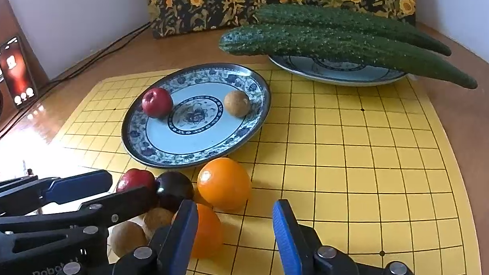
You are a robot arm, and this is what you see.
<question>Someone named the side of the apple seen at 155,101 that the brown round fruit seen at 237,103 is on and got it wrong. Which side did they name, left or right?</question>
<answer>left</answer>
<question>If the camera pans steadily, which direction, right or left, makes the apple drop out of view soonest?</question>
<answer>right</answer>
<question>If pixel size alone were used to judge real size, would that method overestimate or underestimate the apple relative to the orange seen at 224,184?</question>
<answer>underestimate</answer>
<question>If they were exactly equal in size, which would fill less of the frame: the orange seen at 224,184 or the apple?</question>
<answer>the apple</answer>
